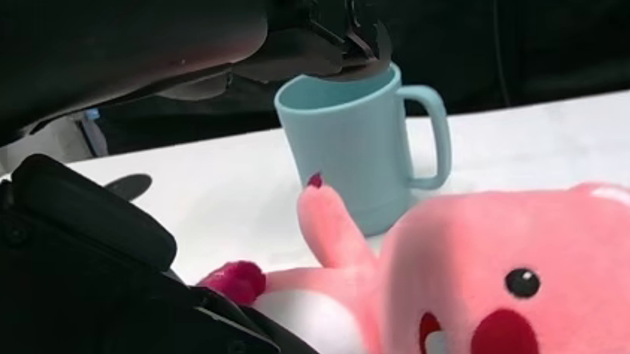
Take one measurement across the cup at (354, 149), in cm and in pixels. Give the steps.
Physical size ≈ 9.5 cm
Opposite edges: (297, 170), (446, 118)
Apparent size = √((446 - 297)² + (170 - 118)²) = 158 px
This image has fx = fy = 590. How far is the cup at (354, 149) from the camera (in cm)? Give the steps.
Distance from the camera = focal length · physical size / apparent size = 590 · 9.5 / 158 = 35.5 cm
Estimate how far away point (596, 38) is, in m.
0.793
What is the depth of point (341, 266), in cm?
22.7
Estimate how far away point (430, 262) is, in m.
0.193
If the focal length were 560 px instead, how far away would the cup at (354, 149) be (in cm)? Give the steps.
Distance from the camera = focal length · physical size / apparent size = 560 · 9.5 / 158 = 33.7 cm
